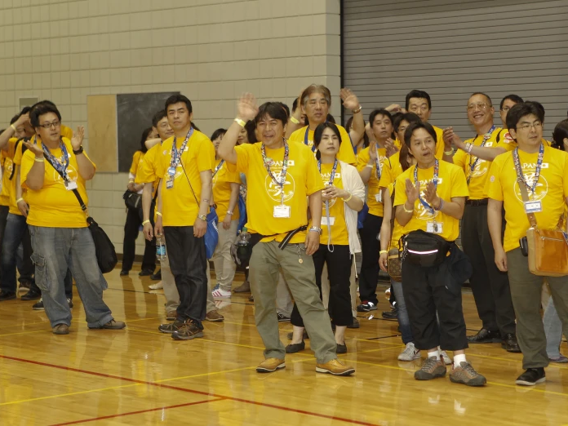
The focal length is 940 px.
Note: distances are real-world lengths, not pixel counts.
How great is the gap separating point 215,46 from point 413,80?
9.07ft

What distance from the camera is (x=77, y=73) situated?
13.5 metres

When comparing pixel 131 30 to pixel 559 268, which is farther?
pixel 131 30

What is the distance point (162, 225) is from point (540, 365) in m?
3.32

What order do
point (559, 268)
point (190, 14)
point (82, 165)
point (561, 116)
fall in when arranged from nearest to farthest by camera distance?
1. point (559, 268)
2. point (82, 165)
3. point (561, 116)
4. point (190, 14)

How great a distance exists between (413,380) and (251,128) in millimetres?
3694

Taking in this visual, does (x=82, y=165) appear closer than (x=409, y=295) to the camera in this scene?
No

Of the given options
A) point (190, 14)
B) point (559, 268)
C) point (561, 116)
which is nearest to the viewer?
point (559, 268)

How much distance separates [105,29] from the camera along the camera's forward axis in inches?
513

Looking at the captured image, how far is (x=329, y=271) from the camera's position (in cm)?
670

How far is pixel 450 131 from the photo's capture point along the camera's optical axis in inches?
263

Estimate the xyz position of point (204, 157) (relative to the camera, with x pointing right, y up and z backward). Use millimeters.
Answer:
(-627, 434, -7415)

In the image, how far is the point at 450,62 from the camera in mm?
10221

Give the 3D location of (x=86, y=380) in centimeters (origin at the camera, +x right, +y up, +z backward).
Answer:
(-128, -108, -607)

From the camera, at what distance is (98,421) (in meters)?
5.04

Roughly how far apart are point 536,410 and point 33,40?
35.7ft

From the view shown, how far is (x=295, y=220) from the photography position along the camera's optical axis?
237 inches

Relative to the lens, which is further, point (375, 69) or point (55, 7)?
point (55, 7)

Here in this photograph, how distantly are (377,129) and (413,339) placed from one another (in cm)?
256

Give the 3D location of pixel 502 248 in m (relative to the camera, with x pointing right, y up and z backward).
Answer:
(1.33, -0.22, -5.71)

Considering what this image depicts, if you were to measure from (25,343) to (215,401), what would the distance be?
2613 mm

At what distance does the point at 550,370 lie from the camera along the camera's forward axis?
6.11 meters

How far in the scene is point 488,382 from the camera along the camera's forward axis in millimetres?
5827
